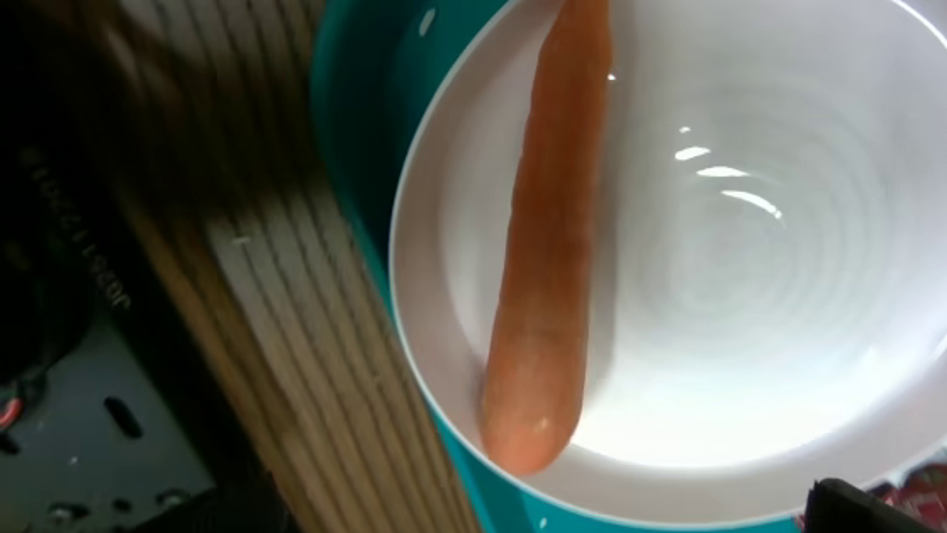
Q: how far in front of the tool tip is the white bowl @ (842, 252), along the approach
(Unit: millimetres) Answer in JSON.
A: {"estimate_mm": 84}
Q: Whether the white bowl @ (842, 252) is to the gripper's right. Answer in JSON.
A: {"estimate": true}
